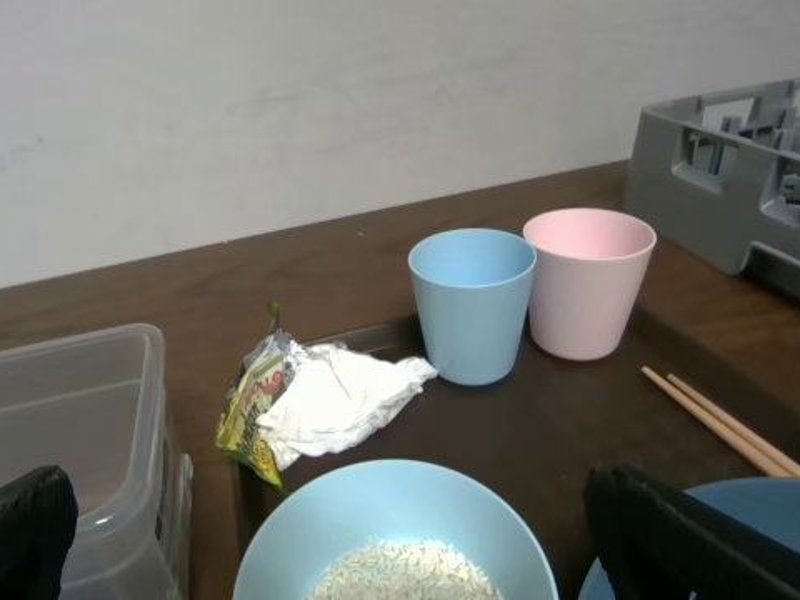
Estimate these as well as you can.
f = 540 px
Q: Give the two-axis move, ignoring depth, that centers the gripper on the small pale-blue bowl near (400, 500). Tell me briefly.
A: That's 3.2 centimetres to the right and 11.9 centimetres down.
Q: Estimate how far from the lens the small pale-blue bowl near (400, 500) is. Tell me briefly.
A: 24.7 centimetres or so.
